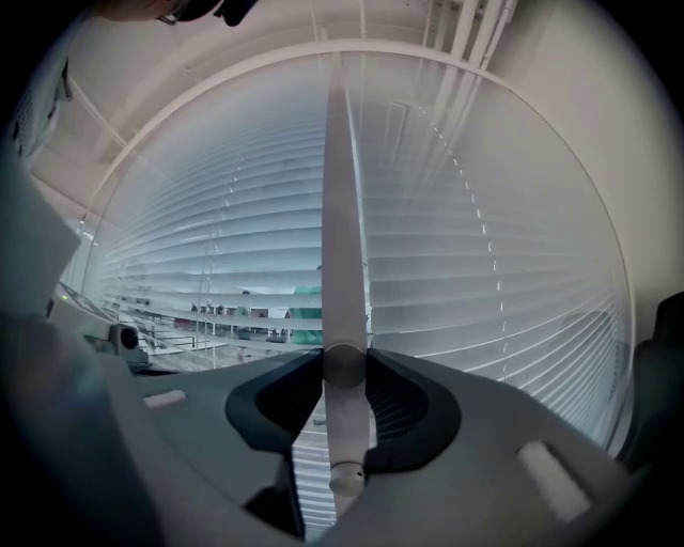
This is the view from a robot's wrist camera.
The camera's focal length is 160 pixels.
1. Tell me which of the surface at <274, 194> and the surface at <353, 272> sits nearer to the lens.
surface at <353, 272>
2. I'm trying to tell which is farther from the camera, the white tilt wand @ <340, 213> or the surface at <413, 160>.
surface at <413, 160>
3. Is the surface at <456, 356> nearer the camera than the surface at <487, 218>, or is it the reverse?
surface at <456, 356>
4. Let me know the depth of the surface at <205, 316>. Give it in mm. Digits only.
155
5. How far are the surface at <353, 272> and the white tilt wand @ <340, 213> from each other? Give it in mm. Digits only.
43
